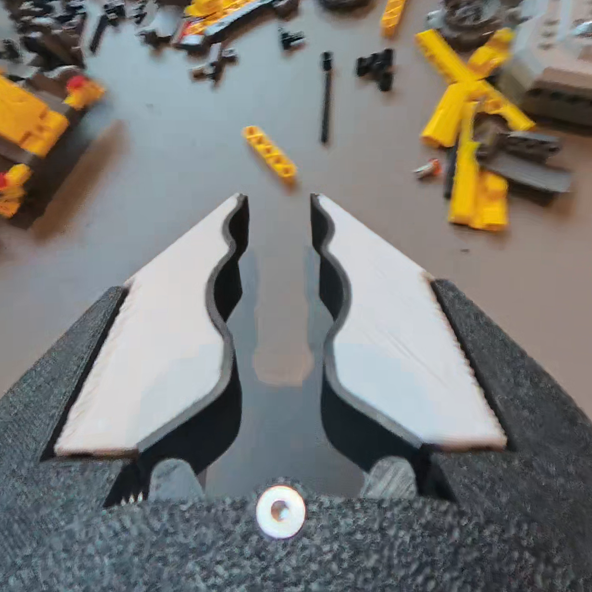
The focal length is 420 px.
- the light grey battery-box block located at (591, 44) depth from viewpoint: 17.8 centimetres
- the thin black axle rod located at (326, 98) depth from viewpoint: 22.0 centimetres
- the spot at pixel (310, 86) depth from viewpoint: 22.9 centimetres
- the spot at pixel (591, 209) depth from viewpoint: 19.5 centimetres
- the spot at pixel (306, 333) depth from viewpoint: 18.6 centimetres
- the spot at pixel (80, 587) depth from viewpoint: 4.9 centimetres
